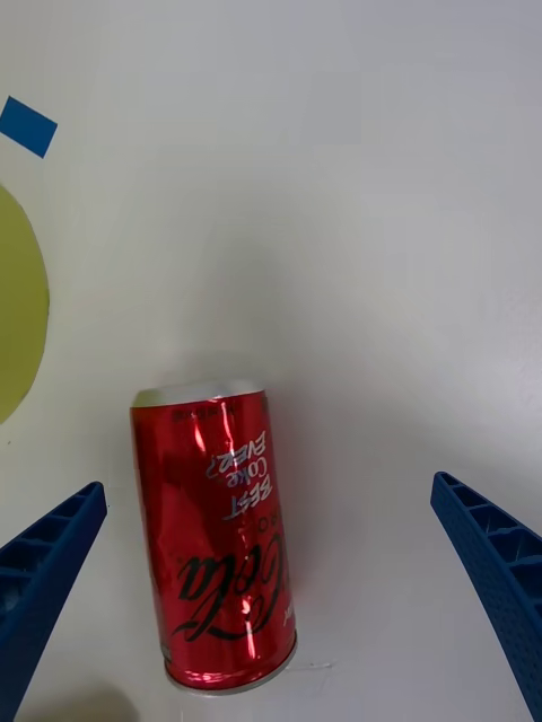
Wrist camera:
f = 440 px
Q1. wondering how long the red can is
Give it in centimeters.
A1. 10.3 cm

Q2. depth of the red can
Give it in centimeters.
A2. 14.7 cm

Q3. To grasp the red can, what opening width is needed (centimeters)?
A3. 4.8 cm

